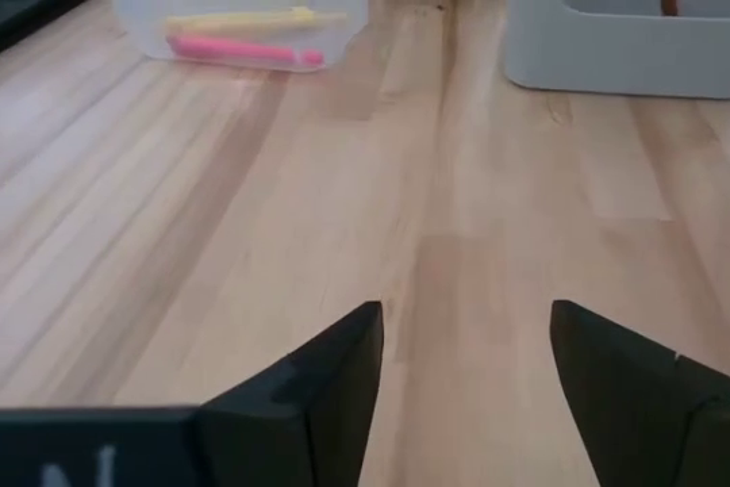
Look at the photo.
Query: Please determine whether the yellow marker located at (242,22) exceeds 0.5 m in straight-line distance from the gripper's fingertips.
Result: No.
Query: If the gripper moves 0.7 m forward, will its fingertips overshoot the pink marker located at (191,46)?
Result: Yes.
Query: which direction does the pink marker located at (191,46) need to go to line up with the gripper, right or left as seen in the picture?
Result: Right.
